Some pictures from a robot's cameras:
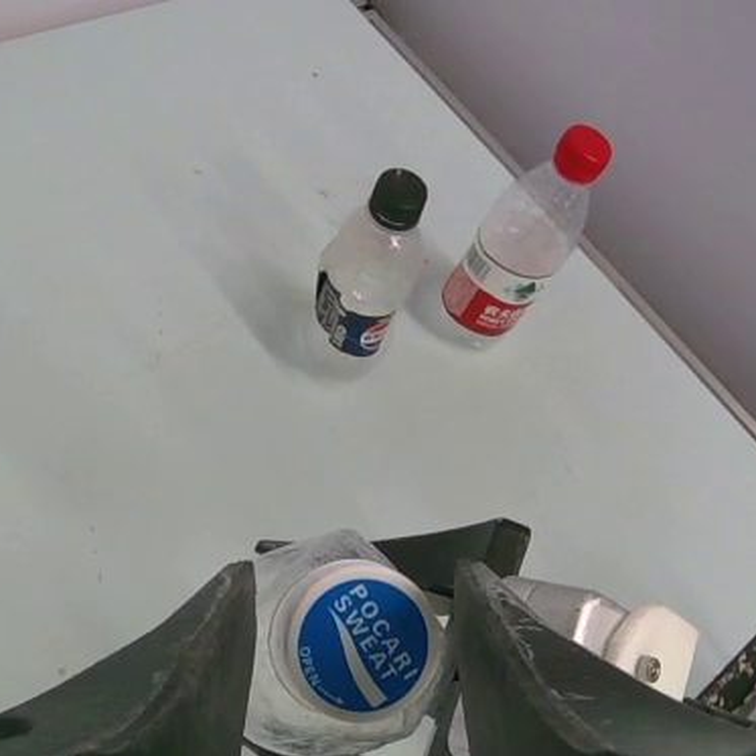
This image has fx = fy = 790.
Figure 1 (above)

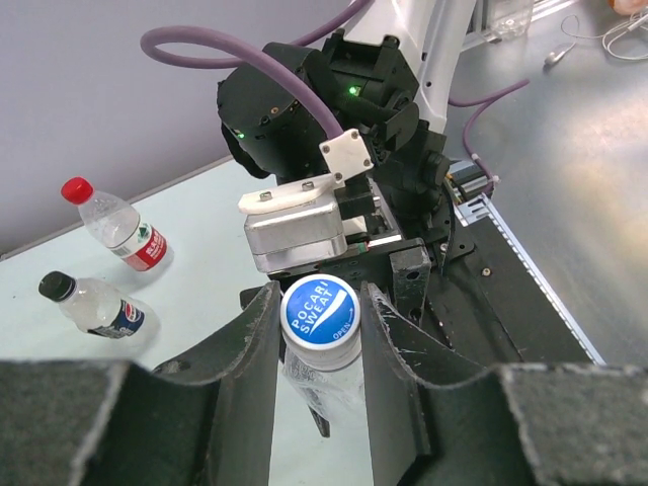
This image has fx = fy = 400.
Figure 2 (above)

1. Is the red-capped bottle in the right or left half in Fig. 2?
left
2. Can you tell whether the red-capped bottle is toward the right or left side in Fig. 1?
right
